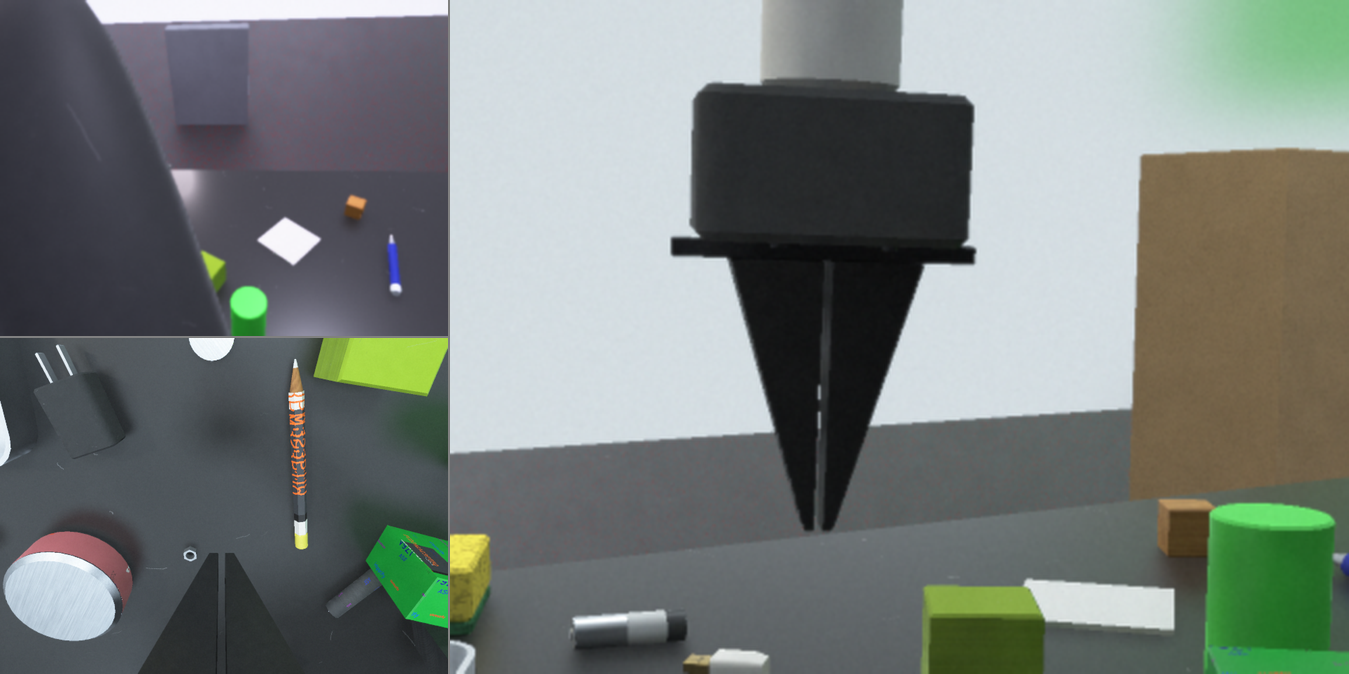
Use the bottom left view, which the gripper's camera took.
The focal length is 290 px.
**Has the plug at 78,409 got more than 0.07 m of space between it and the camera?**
yes

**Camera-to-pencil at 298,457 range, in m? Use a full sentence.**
The pencil at 298,457 has a depth from the camera of 0.188 m.

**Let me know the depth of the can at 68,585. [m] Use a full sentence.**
Relative to the camera, the can at 68,585 sits at a depth of 0.204 m.

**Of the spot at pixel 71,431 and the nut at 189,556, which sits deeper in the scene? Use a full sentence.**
Out of the spot at pixel 71,431 and the nut at 189,556, the one further from the camera is the nut at 189,556.

